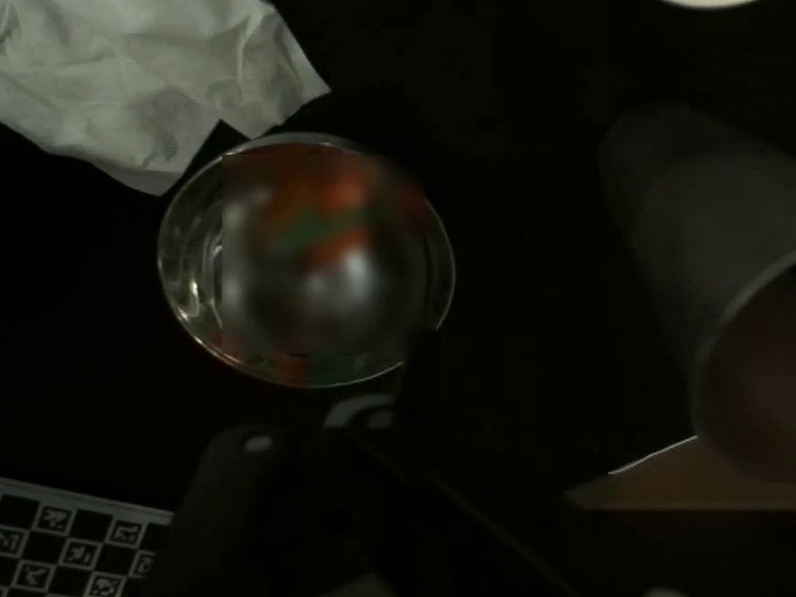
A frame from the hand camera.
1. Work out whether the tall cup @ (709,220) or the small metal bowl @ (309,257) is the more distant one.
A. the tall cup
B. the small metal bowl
B.
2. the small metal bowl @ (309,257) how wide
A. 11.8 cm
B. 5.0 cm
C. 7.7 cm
A.
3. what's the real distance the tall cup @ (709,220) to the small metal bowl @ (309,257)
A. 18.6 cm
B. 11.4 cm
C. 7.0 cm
A.
